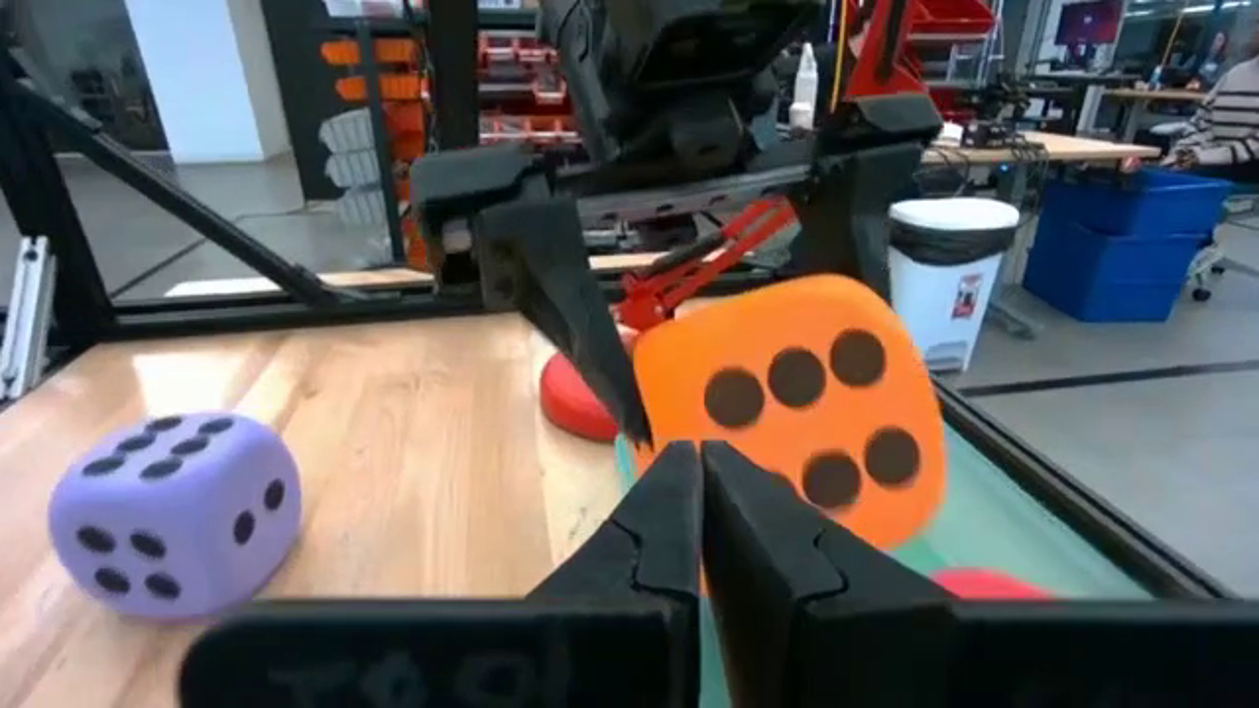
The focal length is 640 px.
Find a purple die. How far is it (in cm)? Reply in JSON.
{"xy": [178, 502], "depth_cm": 28.6}
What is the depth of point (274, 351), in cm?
59.7
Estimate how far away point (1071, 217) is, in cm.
273.6
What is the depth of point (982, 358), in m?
2.396
